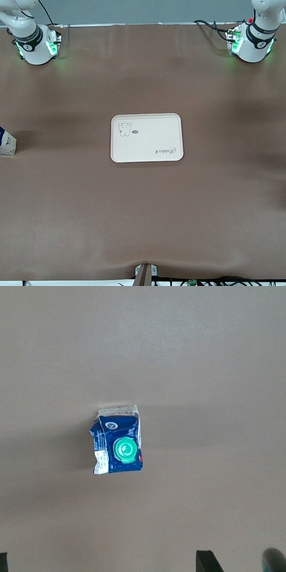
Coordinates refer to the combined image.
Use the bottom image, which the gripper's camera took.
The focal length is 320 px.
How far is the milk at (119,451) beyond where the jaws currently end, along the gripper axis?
Roughly 0.273 meters.

